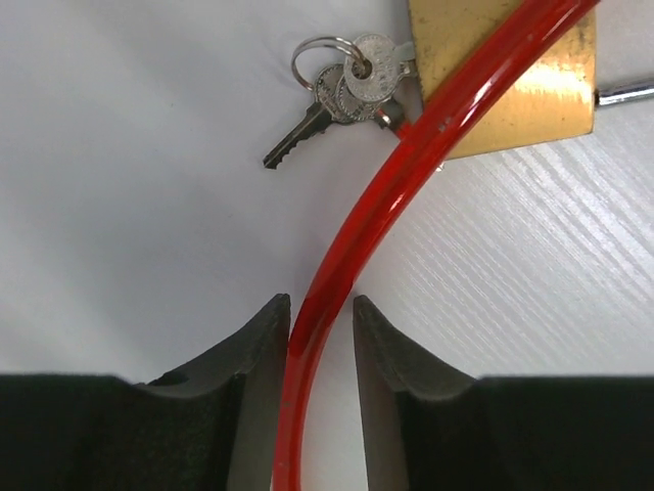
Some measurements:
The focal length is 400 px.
[request] Compute the norm of the vector from the point at 400,114 to the point at 47,155. Give it in millimeters. A rough figure will do. Tell me briefly.
[reply] About 139 millimeters, straight-line.
[request] Is the point at 268,312 further back in the scene than the point at 47,155? True or false?
[reply] False
[request] So how much further back is the point at 104,105 than the point at 400,114, then? Give it in millimeters. A rough figure will do. Tell me briefly.
[reply] Just about 23 millimeters.
[request] What depth would a depth sensor at the camera report for the point at 596,38? Give it in millimeters. A rough figure will do. Answer in a sentence.
[reply] I'd estimate 101 millimeters.
